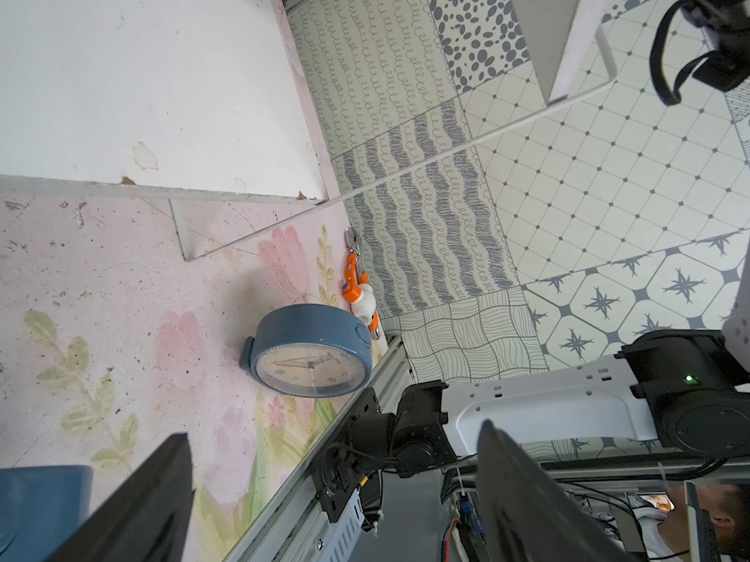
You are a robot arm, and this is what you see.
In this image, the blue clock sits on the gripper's left.
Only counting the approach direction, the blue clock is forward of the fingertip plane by 21.0 cm.
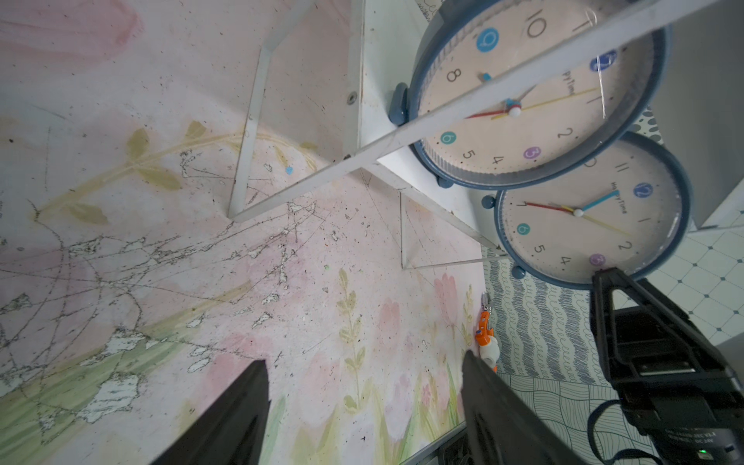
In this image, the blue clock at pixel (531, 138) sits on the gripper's right.
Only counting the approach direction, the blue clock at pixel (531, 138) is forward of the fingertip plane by 11.2 cm.
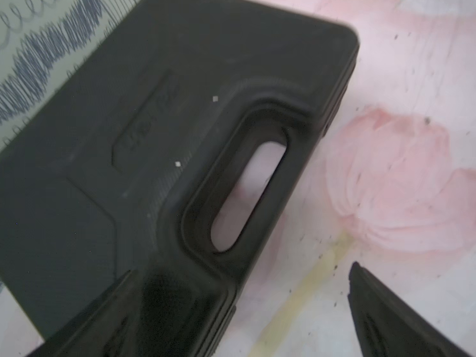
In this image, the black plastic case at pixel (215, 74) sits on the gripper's left.
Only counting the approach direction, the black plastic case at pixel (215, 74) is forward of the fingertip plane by 8.1 cm.
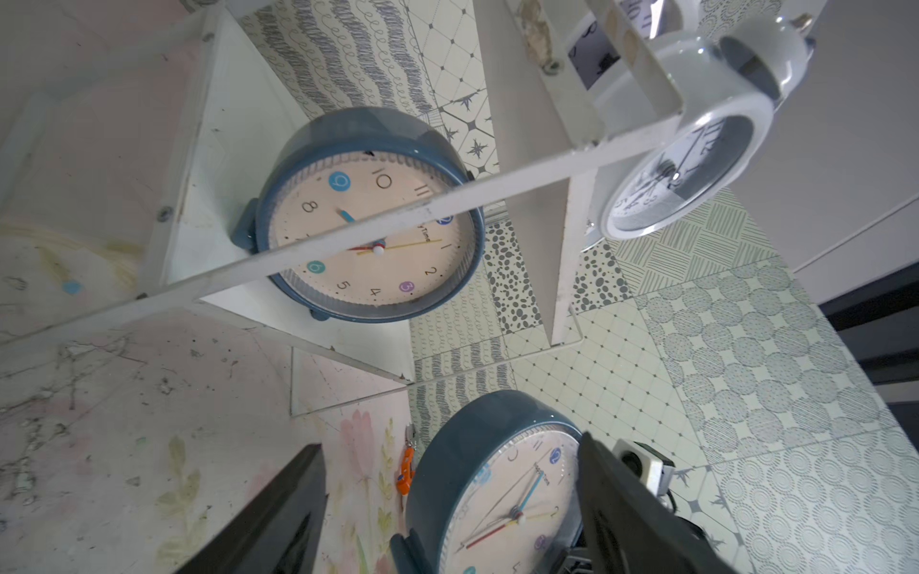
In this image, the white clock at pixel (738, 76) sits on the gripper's right.
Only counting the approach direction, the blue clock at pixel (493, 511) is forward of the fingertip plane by 4.6 cm.
